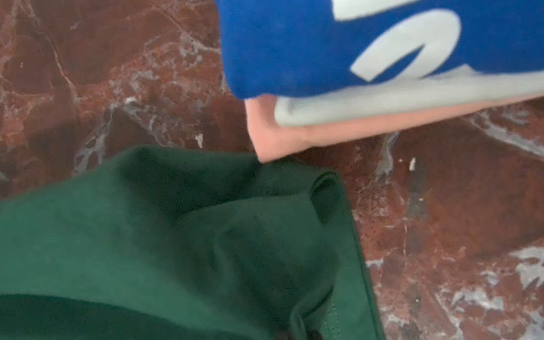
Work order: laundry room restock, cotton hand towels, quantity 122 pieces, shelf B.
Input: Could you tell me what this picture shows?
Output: A crumpled dark green cloth lies beside a stack of folded blue, white and peach fabric items on a reddish-brown marbled surface.
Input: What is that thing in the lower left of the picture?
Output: A rumpled dark green cloth or garment
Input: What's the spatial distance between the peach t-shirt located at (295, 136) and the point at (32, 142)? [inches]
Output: 5.7 inches
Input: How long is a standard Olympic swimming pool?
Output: 50 metres
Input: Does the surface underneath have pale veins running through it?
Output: Yes, it does.
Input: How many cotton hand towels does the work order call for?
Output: 122 pieces
